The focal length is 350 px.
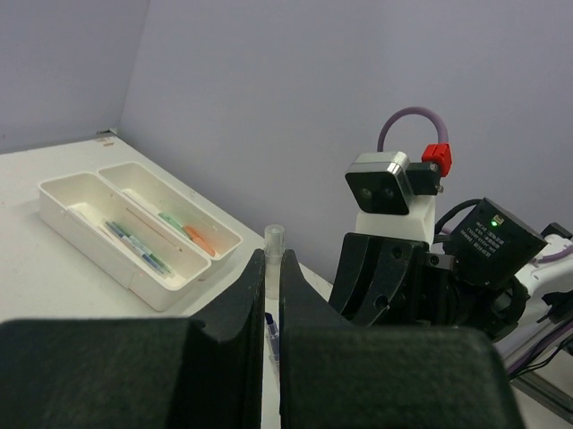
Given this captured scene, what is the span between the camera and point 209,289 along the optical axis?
57.9cm

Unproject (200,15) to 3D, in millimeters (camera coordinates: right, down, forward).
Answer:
(-190, -417, 715)

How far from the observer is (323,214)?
0.758 metres

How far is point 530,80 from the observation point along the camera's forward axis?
550mm

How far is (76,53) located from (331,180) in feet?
1.823

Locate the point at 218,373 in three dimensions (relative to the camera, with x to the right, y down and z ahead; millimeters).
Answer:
(-10, 22, 49)

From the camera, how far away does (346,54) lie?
2.101 ft

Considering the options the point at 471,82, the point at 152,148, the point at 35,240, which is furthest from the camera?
the point at 152,148

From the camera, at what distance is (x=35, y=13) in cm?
56.3

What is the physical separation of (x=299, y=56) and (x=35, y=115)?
1.706 feet

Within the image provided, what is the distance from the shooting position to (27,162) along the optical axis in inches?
24.35

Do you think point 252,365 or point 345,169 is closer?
point 252,365

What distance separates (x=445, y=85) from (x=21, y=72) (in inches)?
28.83

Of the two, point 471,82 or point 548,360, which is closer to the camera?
point 471,82

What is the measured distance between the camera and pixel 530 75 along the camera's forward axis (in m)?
0.547

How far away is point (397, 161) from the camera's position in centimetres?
22.8

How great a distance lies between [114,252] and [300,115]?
43.1cm

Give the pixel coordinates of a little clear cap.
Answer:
(274,241)
